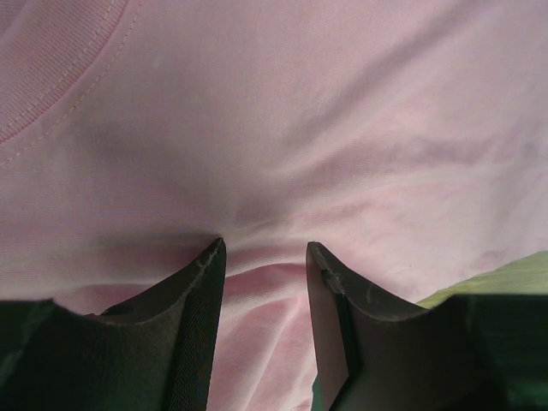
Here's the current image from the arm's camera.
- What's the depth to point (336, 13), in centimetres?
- 12.5 centimetres
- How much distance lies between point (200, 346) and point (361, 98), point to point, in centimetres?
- 12.0 centimetres
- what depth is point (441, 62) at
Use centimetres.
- 16.6 centimetres
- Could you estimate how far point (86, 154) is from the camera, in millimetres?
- 103 millimetres
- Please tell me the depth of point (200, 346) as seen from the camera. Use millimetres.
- 91 millimetres
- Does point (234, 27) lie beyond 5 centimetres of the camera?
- Yes
